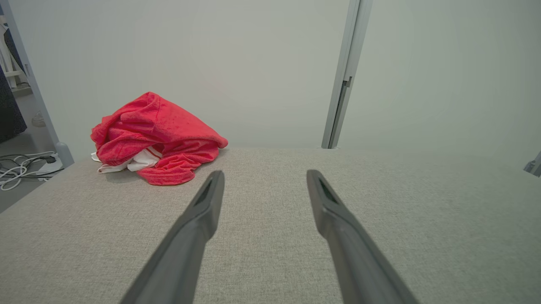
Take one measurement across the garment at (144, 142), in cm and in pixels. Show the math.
Physical span ≈ 16.3 cm
Opposite edges: (108, 115), (193, 178)
Span in pixels = √((193 - 108)² + (178 - 115)²) = 106 px
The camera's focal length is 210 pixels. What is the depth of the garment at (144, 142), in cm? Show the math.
Distance from the camera = focal length · physical span / span in pixels = 210 · 16.3 / 106 = 32.3 cm
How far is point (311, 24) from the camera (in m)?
0.619
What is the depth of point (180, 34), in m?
0.605
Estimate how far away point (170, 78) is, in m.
0.660
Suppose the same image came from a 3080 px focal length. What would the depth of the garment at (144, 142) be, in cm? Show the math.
Distance from the camera = focal length · physical span / span in pixels = 3080 · 16.3 / 106 = 473.6 cm
